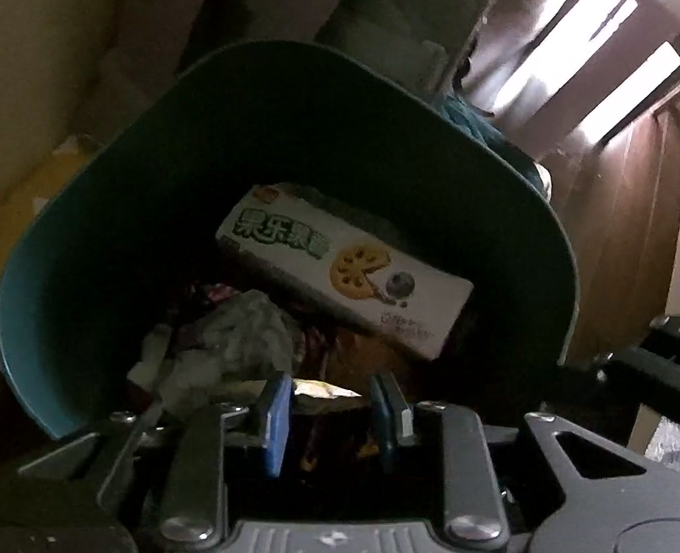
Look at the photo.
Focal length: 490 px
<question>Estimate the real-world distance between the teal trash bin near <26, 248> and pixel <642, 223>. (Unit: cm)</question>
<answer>138.2</answer>
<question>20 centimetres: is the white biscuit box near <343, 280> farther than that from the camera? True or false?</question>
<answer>True</answer>
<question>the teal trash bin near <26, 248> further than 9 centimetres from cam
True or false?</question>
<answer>True</answer>
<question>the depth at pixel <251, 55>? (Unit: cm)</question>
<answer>22.4</answer>
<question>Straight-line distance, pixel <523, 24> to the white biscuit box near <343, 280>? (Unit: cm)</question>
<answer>136.2</answer>
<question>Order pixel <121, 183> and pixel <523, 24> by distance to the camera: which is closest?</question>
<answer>pixel <121, 183></answer>
